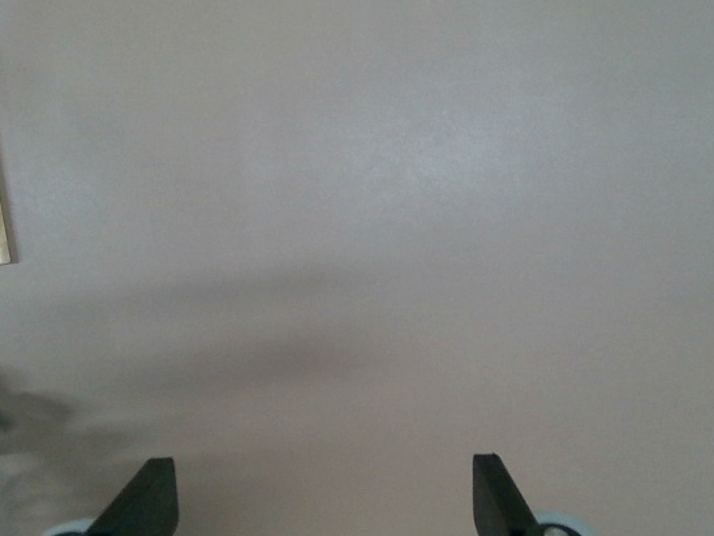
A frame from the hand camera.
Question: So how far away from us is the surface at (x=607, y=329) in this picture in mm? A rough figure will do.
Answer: 628

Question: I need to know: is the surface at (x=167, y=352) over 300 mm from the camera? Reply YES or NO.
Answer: YES

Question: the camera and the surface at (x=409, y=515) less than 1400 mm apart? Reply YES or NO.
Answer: YES

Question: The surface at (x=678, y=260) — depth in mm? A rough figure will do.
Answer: 617

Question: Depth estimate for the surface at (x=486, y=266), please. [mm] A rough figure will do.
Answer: 619

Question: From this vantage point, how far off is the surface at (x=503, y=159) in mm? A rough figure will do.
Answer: 602

